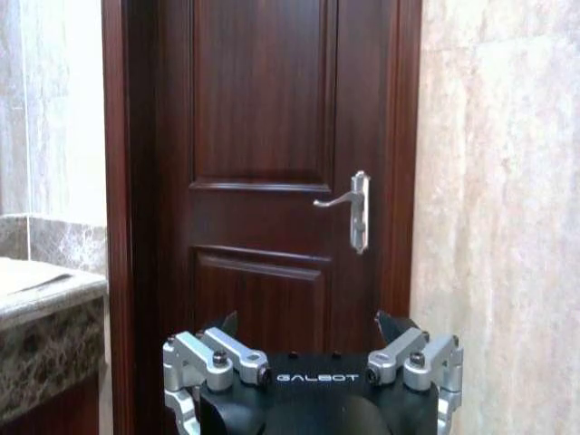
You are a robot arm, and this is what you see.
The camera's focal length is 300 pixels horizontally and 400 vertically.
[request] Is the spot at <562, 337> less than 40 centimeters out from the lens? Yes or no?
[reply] no
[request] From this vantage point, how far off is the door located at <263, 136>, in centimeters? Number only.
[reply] 79.4
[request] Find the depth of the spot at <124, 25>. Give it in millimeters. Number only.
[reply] 798
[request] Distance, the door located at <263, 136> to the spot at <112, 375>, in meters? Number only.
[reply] 0.706
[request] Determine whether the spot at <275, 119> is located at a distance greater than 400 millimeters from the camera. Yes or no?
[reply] yes
